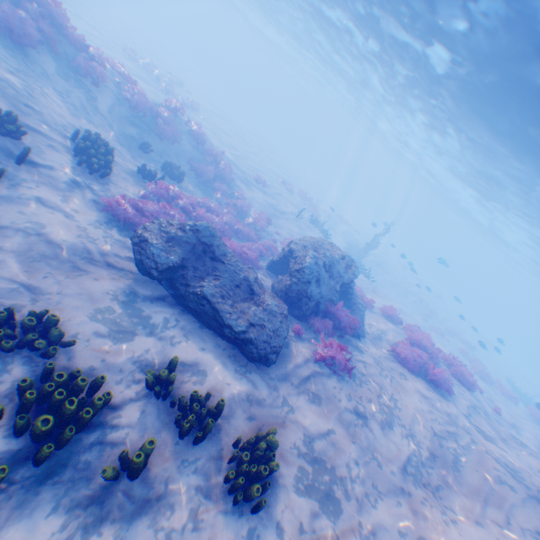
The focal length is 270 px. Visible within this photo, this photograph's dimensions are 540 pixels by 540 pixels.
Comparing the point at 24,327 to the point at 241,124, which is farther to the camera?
the point at 241,124

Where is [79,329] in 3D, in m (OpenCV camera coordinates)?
(-3.84, 1.20, 5.45)

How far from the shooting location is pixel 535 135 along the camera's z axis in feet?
48.3

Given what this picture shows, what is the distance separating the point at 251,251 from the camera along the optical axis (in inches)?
529

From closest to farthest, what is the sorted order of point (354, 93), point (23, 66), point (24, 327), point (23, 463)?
point (23, 463) < point (24, 327) < point (23, 66) < point (354, 93)

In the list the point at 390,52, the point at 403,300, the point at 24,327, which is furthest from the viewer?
the point at 403,300

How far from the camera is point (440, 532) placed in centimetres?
544

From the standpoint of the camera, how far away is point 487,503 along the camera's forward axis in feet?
21.3

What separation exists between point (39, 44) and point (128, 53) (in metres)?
17.8

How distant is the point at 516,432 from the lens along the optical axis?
41.2ft

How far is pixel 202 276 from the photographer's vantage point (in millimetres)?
7430

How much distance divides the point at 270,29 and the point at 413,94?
32.1 meters

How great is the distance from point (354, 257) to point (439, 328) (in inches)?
449

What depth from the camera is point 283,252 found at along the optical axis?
11.6 m

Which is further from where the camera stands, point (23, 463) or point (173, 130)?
point (173, 130)

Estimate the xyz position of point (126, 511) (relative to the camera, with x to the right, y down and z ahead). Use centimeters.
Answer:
(-207, 350, 391)

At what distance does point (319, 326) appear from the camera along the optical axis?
9344 millimetres

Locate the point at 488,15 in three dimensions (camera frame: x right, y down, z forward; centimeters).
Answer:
(864, -1008, 1070)

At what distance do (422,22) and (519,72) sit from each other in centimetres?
555

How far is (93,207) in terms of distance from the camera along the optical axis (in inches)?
328

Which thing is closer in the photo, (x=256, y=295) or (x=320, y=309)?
(x=256, y=295)

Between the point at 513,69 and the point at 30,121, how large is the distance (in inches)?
753

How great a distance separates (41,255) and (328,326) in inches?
331
